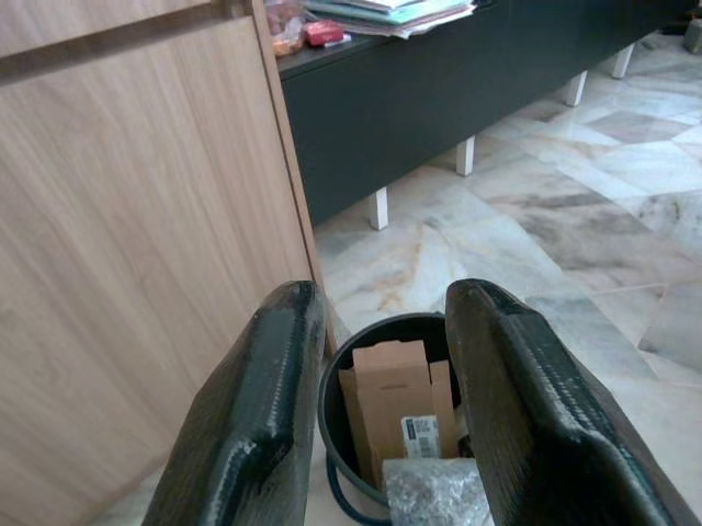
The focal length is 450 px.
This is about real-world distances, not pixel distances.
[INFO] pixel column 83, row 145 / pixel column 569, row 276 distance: 101.6 centimetres.
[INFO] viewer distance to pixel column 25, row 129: 41.0 centimetres.
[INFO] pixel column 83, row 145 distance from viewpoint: 44.8 centimetres.
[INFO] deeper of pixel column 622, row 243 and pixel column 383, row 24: Pixel column 622, row 243.
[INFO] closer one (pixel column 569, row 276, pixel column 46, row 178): Pixel column 46, row 178.
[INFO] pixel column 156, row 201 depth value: 52.6 centimetres.
